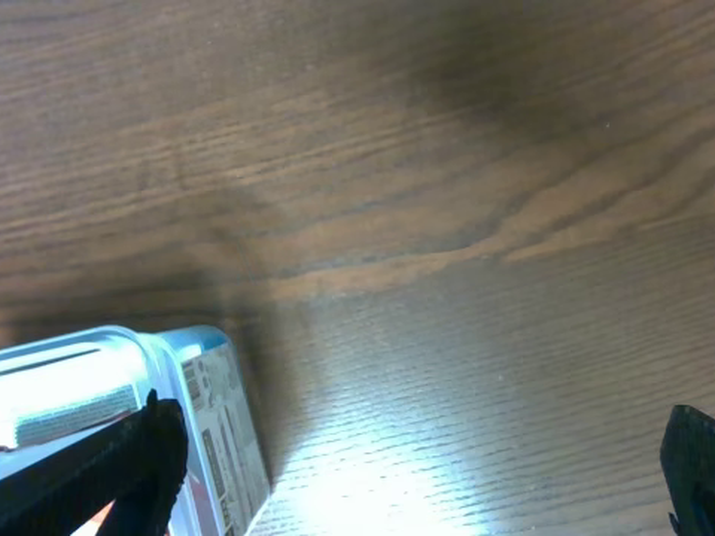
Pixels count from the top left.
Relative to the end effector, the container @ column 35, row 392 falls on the left.
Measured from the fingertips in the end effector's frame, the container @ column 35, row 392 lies 17.7 cm left, 7.2 cm down and 10.1 cm forward.
